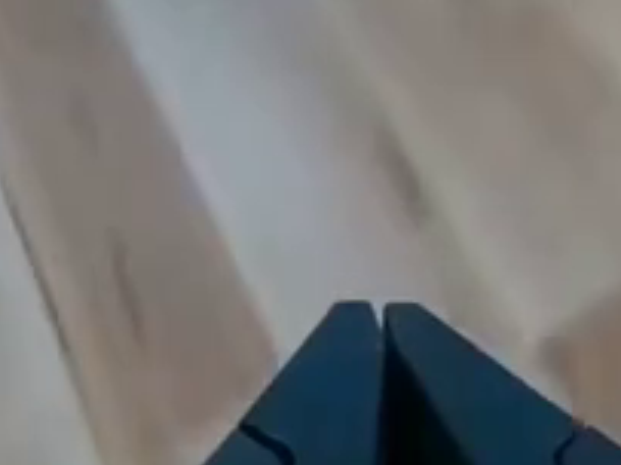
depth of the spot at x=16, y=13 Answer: 26.0 centimetres
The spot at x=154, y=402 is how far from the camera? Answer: 21.0 centimetres
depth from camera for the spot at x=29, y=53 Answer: 25.4 centimetres
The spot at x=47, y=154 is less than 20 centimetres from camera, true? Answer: no
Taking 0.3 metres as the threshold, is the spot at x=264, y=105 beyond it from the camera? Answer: no
